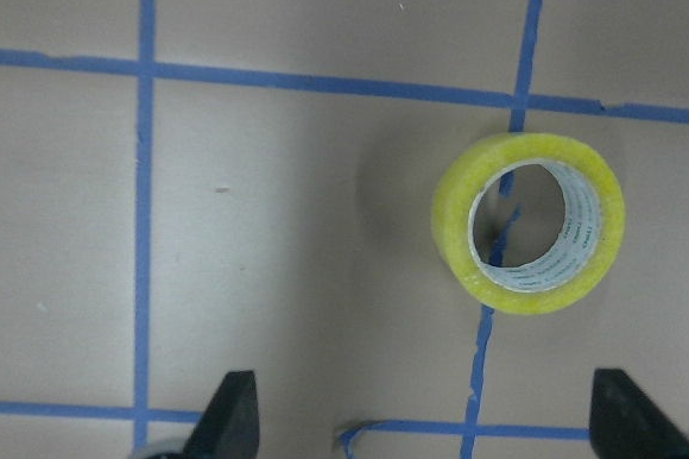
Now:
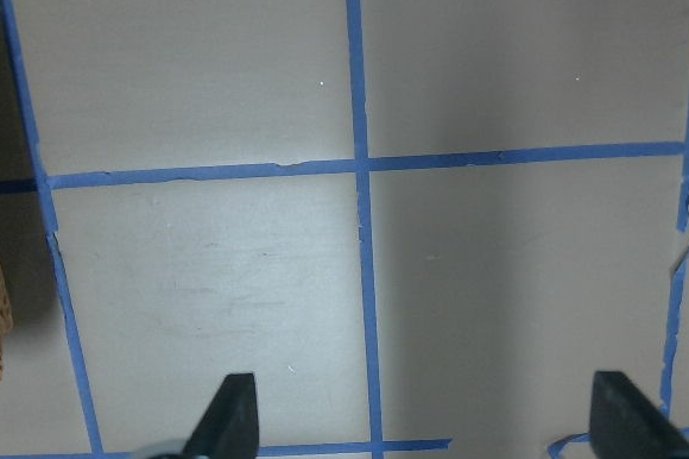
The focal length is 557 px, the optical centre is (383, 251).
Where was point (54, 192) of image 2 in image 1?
out of view
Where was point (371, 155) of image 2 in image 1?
[157, 58]
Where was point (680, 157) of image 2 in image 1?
[508, 111]
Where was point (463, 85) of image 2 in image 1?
out of view
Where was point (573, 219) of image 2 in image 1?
[386, 167]
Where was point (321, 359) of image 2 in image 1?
[80, 299]
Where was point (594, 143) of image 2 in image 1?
[414, 82]
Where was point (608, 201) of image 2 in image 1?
[426, 151]
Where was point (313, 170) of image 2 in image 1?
[86, 66]
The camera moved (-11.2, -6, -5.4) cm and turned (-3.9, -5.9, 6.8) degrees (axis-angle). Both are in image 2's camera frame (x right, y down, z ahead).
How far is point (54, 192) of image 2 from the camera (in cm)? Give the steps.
In image 1: out of view, so can't triangulate
Estimated depth: about 41.4 cm
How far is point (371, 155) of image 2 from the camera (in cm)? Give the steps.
In image 1: (157, 58)
Lens distortion: small
Corrected for the turn = (157, 58) rotated by (3.9, 5.9, -6.8) degrees = (194, 47)
Shift in x = 194 - 371 = -177 px
Pixels from centre = 194 - 383 = -189 px
Depth = (focal length * move right - pixels from centre * move ahead) / shift = (557 * (-11.2) - (-189) * (-5.4)) / (-177) = (-6238.4 - 1020.6) / (-177) = -7259 / (-177) = 41.0 cm
